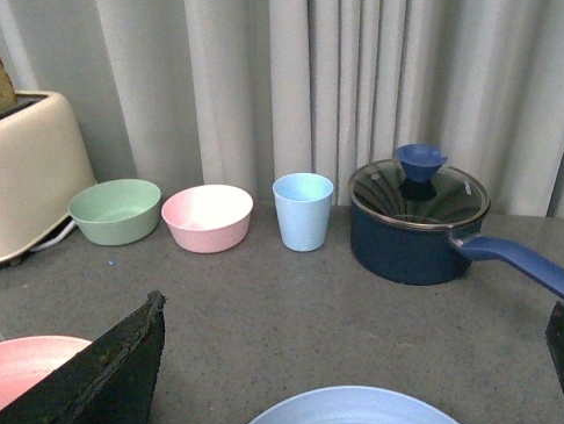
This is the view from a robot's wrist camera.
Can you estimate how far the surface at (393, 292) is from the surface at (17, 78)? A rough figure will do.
59 centimeters
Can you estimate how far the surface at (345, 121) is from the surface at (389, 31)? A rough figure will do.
13 centimeters
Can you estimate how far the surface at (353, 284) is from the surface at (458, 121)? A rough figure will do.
27 centimeters
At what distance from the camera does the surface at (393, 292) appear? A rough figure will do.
52 centimeters
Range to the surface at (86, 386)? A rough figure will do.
7 centimeters
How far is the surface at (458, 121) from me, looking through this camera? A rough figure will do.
62 centimeters
